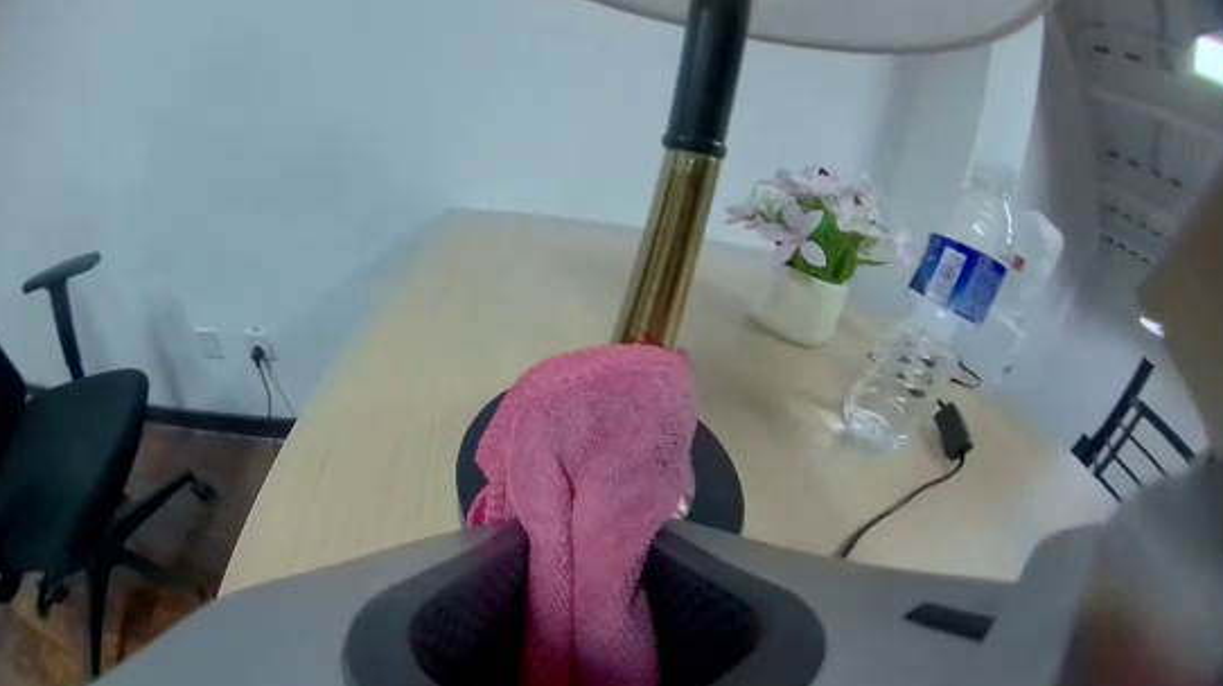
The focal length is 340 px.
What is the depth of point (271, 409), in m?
0.853
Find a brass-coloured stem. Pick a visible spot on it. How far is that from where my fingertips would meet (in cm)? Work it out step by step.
Where the fingertips would meet: at (595, 508), depth ~ 11.0 cm
Brass-coloured stem: at (650, 312), depth ~ 10.0 cm
Ahead = object depth - fingertip depth = 10.0 - 11.0 = -1.0 cm
Right of the fingertips ~ 1.6 cm
Down from the fingertips ~ -6.5 cm
Distance = sqrt(ahead**2 + right**2 + down**2) = sqrt((-1.0)**2 + 1.6**2 + (-6.5)**2) = 6.8 cm
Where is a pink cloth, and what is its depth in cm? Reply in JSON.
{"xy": [585, 445], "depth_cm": 9.7}
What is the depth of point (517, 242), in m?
0.504
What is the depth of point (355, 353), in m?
0.220
